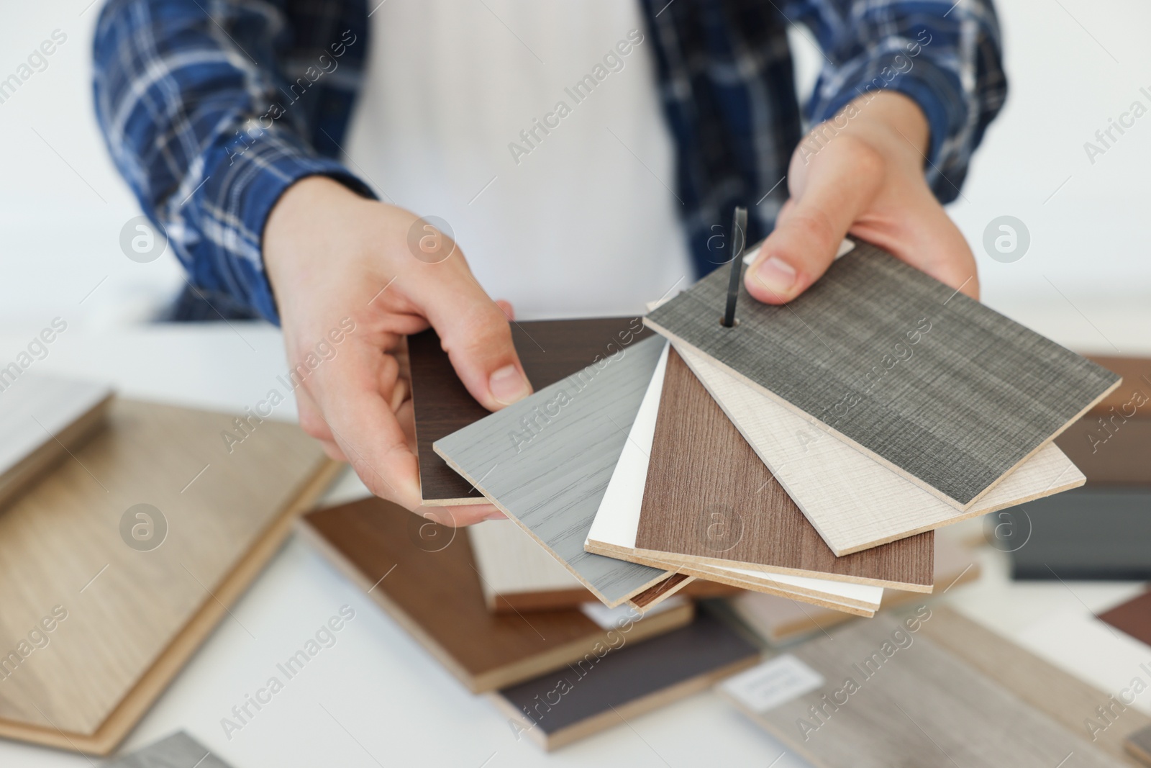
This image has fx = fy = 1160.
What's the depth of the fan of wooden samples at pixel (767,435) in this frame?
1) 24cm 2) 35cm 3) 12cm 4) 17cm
2
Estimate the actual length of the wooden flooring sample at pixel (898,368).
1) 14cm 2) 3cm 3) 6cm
1
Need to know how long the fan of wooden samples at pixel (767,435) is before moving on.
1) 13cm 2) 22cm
2
